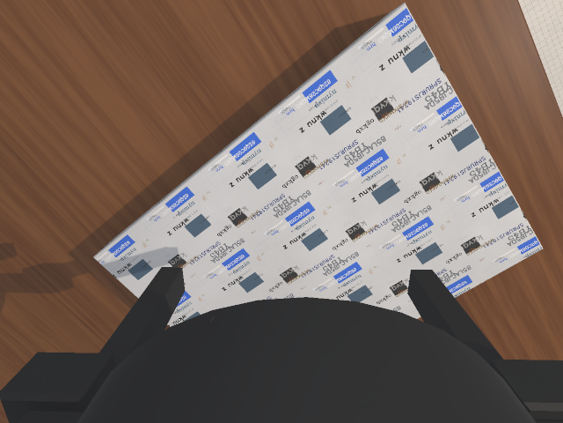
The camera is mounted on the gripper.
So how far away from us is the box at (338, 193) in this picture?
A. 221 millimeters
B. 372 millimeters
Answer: A
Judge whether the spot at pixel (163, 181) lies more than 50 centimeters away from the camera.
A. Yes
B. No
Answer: B
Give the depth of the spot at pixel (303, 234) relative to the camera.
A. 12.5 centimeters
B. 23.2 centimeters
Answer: B
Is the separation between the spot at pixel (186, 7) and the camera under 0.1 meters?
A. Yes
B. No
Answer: B
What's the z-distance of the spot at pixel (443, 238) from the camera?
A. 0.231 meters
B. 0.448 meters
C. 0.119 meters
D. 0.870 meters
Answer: A
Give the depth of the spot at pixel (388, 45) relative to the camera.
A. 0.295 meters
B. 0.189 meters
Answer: B
